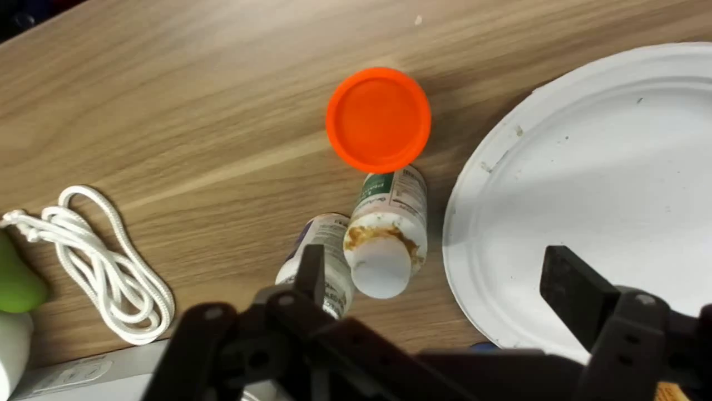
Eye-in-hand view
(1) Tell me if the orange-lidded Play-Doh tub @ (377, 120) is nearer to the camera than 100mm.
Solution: no
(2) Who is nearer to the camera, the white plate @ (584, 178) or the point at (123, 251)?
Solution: That would be the white plate @ (584, 178).
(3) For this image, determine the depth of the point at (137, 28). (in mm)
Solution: Approximately 249mm.
